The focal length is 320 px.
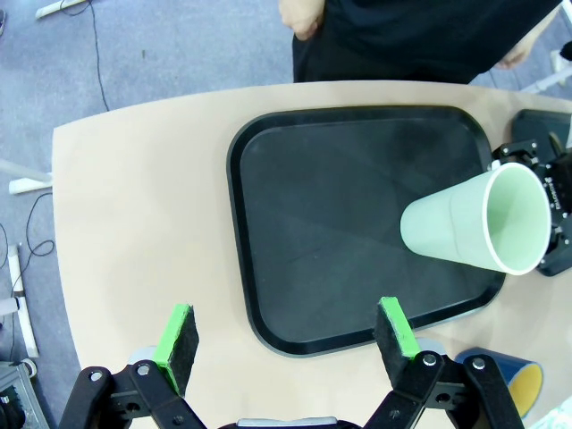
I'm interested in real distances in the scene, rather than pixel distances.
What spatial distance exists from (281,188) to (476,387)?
0.943 ft

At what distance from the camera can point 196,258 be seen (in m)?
0.333

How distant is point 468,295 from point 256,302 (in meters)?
0.272

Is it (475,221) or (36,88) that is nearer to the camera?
(475,221)

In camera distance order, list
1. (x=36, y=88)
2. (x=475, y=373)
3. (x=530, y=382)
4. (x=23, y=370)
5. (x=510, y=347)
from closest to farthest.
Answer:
(x=475, y=373) → (x=530, y=382) → (x=510, y=347) → (x=23, y=370) → (x=36, y=88)

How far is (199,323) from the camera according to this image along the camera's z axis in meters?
0.329

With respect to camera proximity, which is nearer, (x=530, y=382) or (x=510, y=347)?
(x=530, y=382)

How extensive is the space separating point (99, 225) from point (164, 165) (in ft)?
0.331

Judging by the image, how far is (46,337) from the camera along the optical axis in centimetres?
109.0

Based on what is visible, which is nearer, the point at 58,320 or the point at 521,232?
the point at 521,232

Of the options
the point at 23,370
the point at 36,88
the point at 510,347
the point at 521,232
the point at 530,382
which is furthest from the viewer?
the point at 36,88

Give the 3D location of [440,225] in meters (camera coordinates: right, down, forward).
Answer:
(0.138, 0.005, 0.267)

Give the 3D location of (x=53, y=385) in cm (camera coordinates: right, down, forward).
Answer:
(-107.4, 76.5, 107.5)

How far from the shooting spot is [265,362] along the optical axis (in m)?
0.336

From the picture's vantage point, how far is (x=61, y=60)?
1144 millimetres

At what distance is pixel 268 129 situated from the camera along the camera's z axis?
34.7 cm

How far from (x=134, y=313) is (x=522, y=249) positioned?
38.9 centimetres

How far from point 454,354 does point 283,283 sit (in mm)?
254

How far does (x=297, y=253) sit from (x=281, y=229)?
3.0 cm

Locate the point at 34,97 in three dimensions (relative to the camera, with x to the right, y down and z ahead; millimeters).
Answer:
(-1186, -578, 1119)

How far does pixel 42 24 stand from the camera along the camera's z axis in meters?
1.136

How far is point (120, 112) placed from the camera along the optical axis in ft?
1.083

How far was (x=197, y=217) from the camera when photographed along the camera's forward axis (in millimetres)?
336
